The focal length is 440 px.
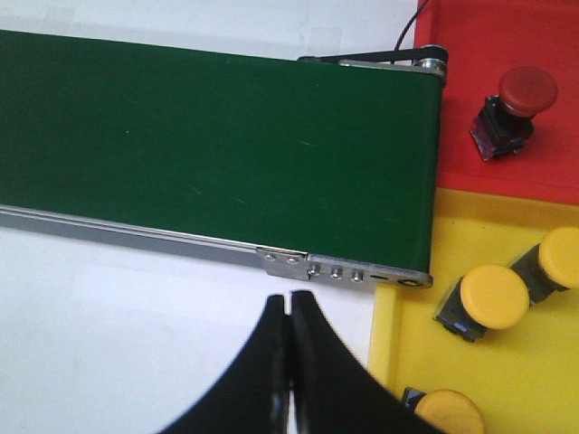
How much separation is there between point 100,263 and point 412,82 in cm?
28.5

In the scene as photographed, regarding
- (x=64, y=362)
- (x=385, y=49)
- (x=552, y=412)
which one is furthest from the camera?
(x=385, y=49)

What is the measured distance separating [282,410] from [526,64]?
0.431 m

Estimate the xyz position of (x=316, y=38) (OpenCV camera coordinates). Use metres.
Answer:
(0.029, -0.163, 0.435)

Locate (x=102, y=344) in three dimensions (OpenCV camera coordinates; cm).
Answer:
(-14.1, 10.6, 34.5)

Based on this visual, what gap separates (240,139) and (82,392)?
0.725 feet

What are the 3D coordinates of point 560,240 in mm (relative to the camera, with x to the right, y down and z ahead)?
(166, 21, 272)

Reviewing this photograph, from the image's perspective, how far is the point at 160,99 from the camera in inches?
13.27

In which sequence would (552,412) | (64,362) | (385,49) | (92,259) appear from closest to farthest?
(552,412) < (64,362) < (92,259) < (385,49)

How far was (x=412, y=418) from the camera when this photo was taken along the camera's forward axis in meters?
0.063

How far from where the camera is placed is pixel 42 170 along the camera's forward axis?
0.322 meters

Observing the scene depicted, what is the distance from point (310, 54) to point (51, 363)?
0.344m

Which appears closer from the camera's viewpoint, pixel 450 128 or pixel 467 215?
pixel 467 215

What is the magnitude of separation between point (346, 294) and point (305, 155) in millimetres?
115

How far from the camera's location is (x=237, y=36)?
0.442 meters

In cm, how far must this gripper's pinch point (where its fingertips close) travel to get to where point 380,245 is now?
17.9

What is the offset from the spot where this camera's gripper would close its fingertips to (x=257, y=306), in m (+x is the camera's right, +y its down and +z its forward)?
(-0.026, 0.047, 0.232)

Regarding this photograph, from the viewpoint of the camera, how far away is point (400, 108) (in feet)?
1.051

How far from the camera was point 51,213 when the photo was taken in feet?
1.018

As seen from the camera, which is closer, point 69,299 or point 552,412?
point 552,412

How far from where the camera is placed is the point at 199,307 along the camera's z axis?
0.351 m

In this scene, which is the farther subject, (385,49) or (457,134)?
(385,49)

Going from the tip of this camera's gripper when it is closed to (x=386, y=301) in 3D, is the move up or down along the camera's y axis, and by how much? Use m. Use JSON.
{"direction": "down", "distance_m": 0.034}

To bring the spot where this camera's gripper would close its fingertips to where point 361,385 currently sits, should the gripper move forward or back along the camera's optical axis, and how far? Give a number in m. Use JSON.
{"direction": "back", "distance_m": 0.044}

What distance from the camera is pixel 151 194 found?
0.310 m

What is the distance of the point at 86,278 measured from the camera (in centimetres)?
36.6

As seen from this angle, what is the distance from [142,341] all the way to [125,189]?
120 millimetres
